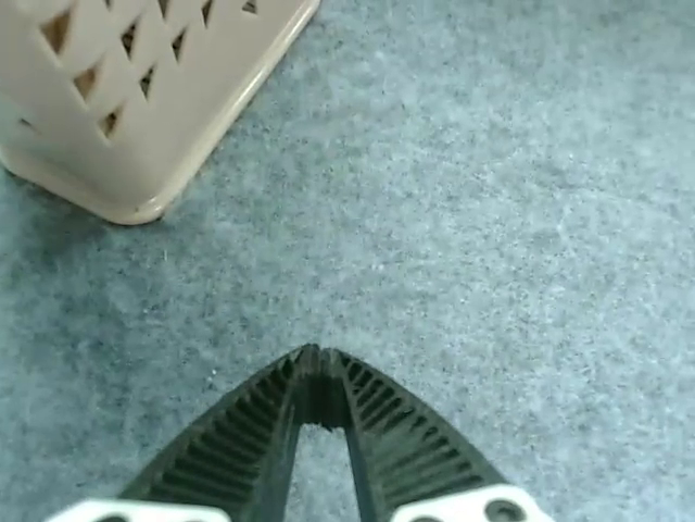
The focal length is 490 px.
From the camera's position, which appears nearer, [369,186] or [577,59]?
[369,186]

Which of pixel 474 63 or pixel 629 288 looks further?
pixel 474 63

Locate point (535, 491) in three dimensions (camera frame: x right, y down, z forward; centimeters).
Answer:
(5.6, 7.4, 15.9)

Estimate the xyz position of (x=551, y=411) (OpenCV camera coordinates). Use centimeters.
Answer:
(6.5, 5.1, 16.8)

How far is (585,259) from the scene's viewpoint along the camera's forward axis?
0.627ft

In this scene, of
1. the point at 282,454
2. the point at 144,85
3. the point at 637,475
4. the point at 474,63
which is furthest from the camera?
the point at 474,63

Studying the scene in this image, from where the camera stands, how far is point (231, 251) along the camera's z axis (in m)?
0.176

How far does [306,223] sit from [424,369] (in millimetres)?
68

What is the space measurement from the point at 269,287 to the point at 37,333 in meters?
0.075

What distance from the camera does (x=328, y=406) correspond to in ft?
0.394

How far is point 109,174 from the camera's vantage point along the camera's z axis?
0.500 feet

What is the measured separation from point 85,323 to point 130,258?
0.026 metres

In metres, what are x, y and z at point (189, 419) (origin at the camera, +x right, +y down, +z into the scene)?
(-0.054, 0.050, 0.155)

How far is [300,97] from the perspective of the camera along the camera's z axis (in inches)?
8.01

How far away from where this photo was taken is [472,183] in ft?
0.648

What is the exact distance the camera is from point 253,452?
0.295ft

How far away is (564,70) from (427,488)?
0.679ft

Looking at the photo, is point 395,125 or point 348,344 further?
point 395,125

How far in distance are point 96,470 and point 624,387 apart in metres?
0.176

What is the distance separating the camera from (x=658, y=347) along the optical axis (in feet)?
0.595

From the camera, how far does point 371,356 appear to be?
0.168 metres

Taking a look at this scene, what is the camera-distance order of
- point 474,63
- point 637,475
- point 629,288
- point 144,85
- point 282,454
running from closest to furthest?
1. point 282,454
2. point 144,85
3. point 637,475
4. point 629,288
5. point 474,63

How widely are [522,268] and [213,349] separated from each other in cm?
11.6
